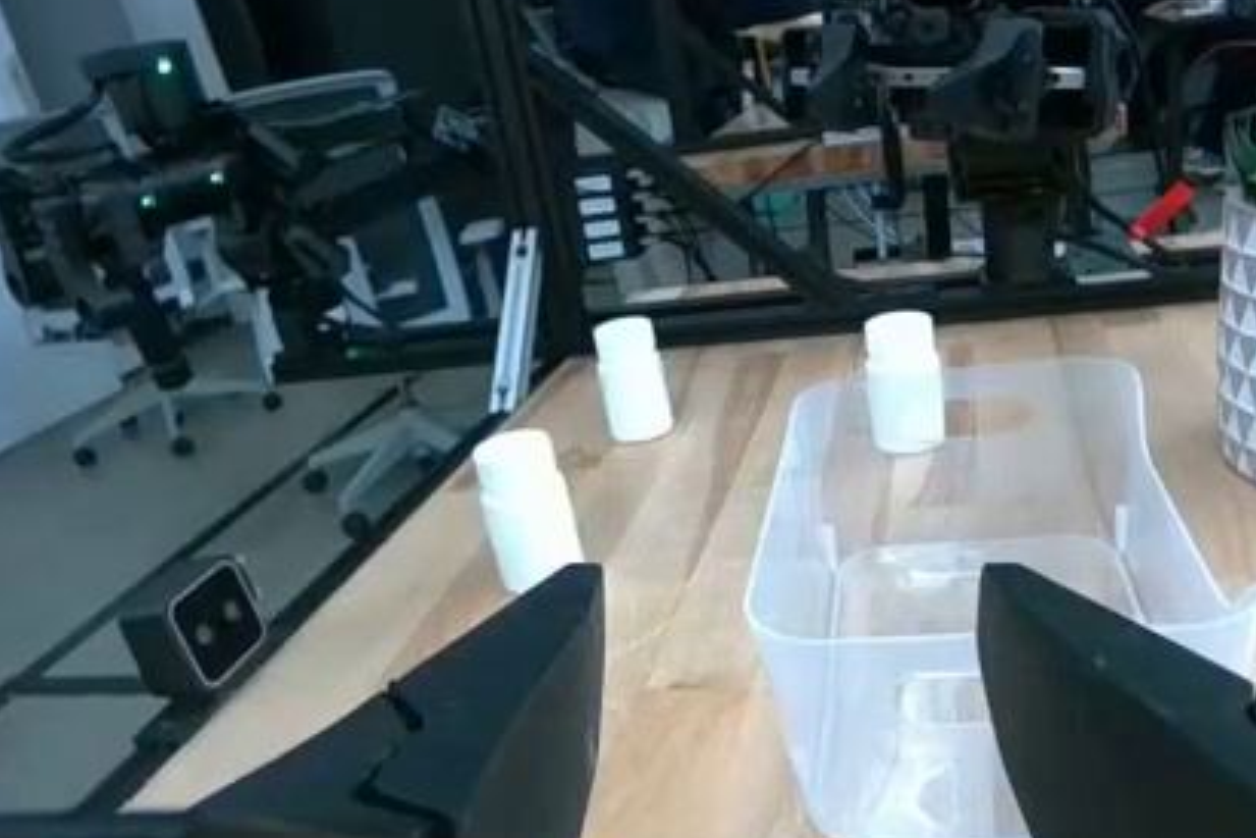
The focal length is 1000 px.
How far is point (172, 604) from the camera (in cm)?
40.5
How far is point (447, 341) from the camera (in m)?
0.84
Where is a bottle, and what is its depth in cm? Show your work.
Location: (524, 487)
Edge pixels: (483, 520), (566, 497)
Span in the image = sqrt((566 - 483)^2 + (520 - 497)^2) = 86 px
True span ≈ 3.9 cm
Distance = focal length * true span / span in the image = 1000 * 3.9 / 86 = 45.3 cm
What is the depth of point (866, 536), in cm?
45.5
